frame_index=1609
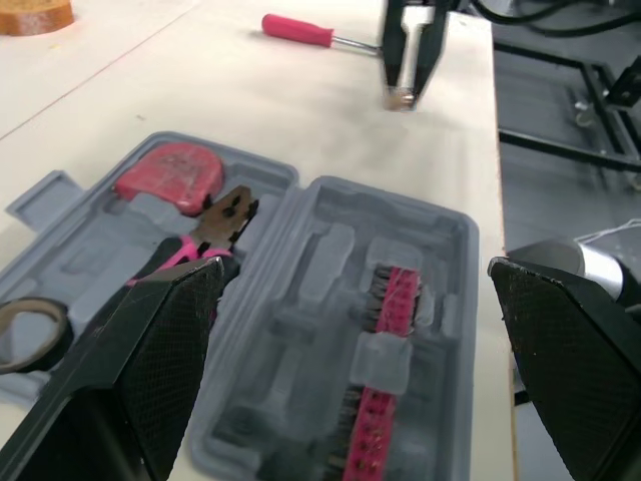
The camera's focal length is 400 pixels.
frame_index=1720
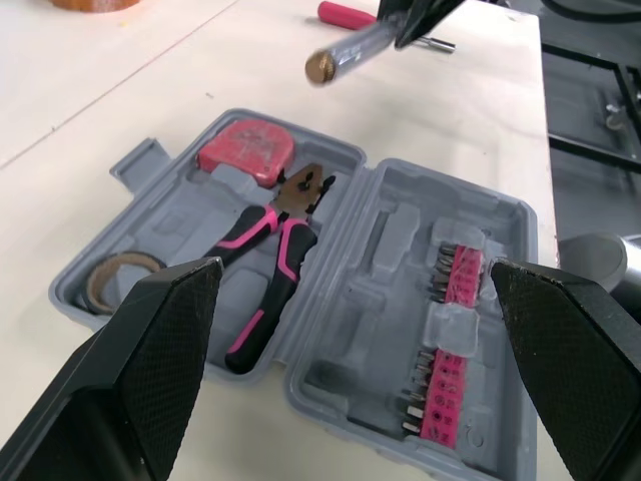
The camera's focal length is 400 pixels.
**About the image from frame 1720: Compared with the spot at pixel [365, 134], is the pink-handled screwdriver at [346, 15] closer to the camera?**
No.

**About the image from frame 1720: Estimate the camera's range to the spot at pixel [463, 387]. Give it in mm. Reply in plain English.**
195 millimetres or so.

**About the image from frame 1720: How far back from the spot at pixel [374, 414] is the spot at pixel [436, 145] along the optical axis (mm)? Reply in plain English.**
I'd say 160 millimetres.

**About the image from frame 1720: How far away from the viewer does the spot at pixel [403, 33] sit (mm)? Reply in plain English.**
196 millimetres, roughly.

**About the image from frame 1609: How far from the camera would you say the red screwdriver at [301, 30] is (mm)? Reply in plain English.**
Roughly 456 millimetres from the viewpoint.

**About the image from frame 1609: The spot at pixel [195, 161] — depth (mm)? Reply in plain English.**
That's 276 millimetres.

